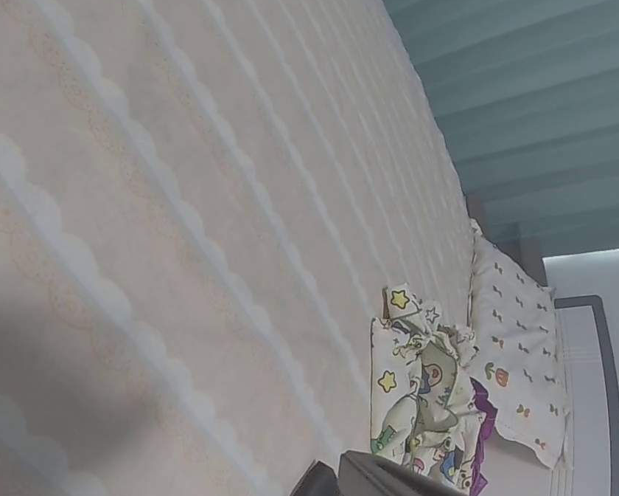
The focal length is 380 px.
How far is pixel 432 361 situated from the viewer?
50.2 cm

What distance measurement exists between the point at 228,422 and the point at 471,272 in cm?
118.7

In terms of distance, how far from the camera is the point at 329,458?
1.087 ft

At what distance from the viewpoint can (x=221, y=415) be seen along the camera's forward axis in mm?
219

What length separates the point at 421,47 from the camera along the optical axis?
1.395m

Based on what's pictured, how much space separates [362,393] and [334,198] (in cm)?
20.4

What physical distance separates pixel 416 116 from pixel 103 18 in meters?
0.865

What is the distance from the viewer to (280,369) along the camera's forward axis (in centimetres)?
27.9

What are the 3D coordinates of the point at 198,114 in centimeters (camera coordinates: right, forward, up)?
(-7.0, 24.7, 9.2)

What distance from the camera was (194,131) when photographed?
24.0 cm

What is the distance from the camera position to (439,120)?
154.8 centimetres

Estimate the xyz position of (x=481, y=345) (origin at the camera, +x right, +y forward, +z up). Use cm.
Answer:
(46.8, 102.7, -24.3)

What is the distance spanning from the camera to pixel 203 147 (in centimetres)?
24.5

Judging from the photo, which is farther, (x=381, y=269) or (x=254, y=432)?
(x=381, y=269)

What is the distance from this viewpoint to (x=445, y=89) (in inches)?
57.74

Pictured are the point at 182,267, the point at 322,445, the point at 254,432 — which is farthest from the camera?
the point at 322,445

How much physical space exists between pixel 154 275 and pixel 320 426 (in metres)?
0.214

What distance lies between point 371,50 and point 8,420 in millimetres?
798

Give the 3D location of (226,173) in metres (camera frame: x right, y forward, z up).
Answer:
(-0.055, 0.261, 0.052)

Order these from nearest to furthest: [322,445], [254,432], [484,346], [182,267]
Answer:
[182,267], [254,432], [322,445], [484,346]

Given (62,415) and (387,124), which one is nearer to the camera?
(62,415)

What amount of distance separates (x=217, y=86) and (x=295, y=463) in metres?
0.297

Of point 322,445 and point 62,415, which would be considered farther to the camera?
point 322,445
